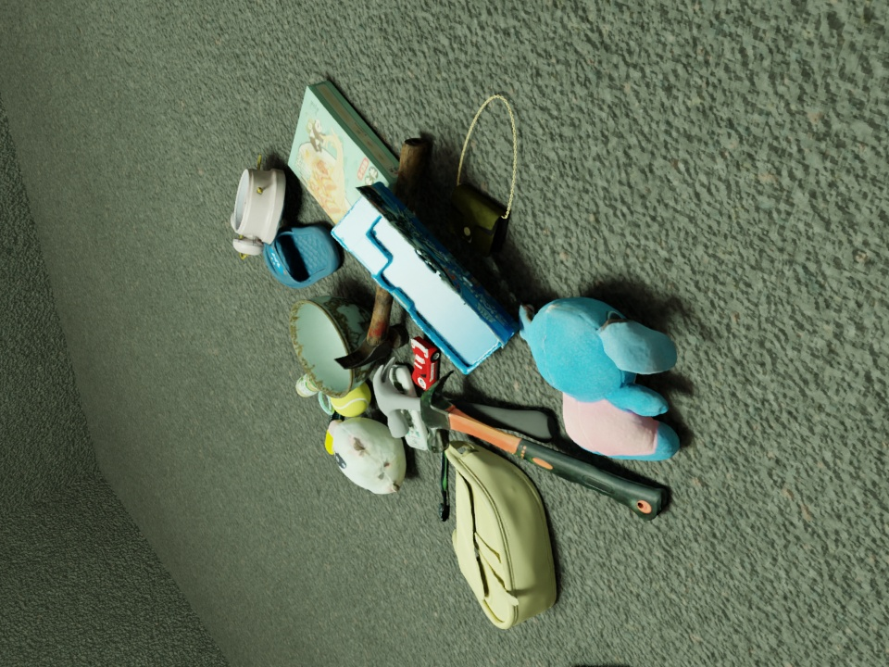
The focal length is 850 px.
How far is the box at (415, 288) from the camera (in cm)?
98.4
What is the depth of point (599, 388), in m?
0.828
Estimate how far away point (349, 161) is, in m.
1.118
